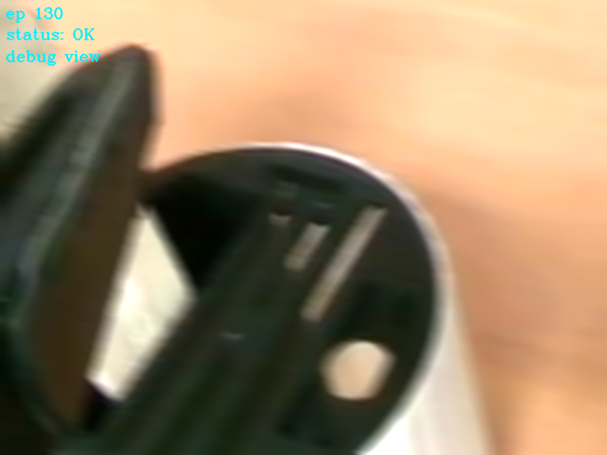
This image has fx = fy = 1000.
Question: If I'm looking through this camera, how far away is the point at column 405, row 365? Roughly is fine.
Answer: 310 mm

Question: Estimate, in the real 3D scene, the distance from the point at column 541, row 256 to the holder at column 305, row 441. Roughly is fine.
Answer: 294 mm

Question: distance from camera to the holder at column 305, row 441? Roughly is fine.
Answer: 302 mm

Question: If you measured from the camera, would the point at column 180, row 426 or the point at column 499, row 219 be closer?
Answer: the point at column 180, row 426

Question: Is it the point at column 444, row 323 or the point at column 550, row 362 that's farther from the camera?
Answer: the point at column 550, row 362

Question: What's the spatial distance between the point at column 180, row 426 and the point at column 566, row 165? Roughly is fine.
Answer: 364 mm

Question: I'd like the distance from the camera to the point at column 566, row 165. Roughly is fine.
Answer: 599 mm

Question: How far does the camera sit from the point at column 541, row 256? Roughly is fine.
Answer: 559 mm

